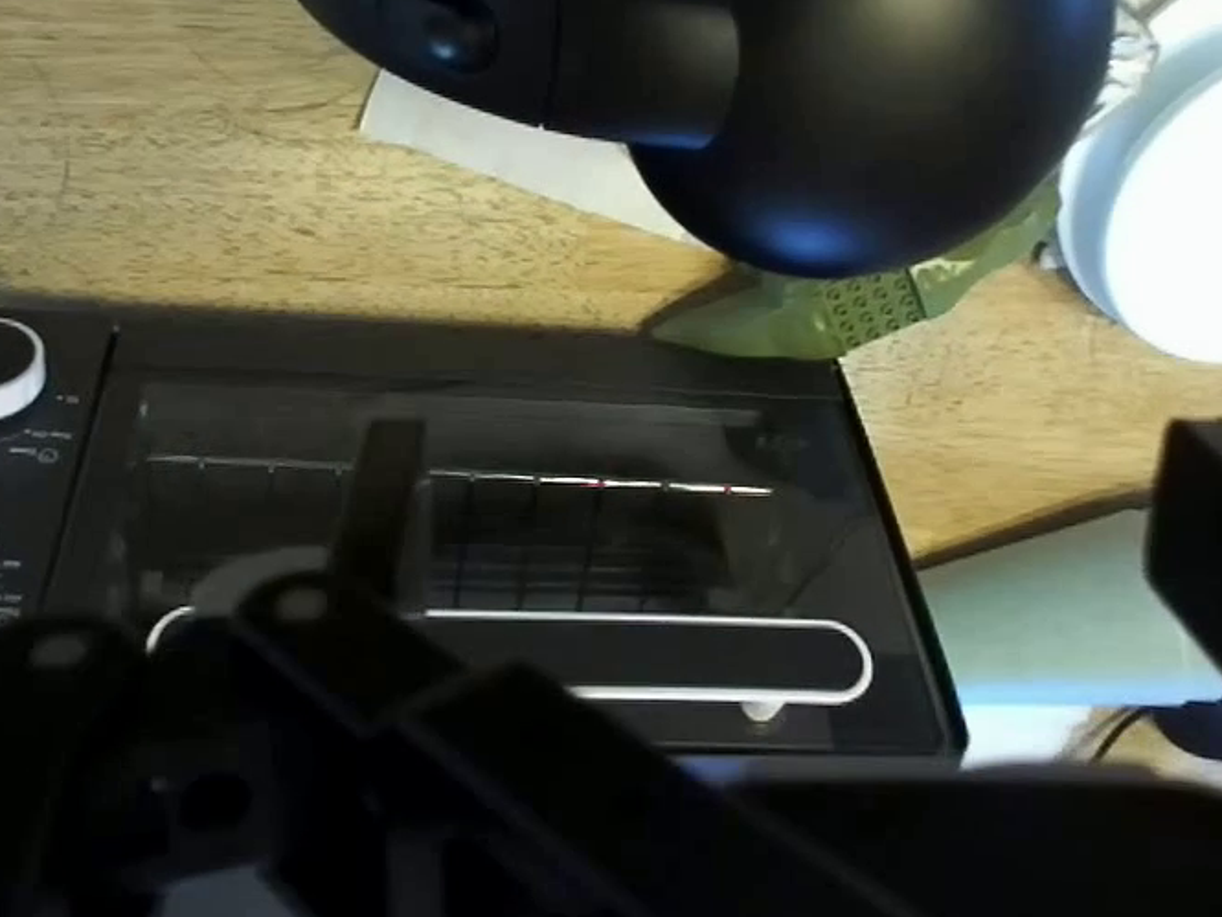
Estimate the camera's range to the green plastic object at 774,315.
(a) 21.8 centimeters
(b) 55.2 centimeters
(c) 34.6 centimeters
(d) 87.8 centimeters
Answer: (b)
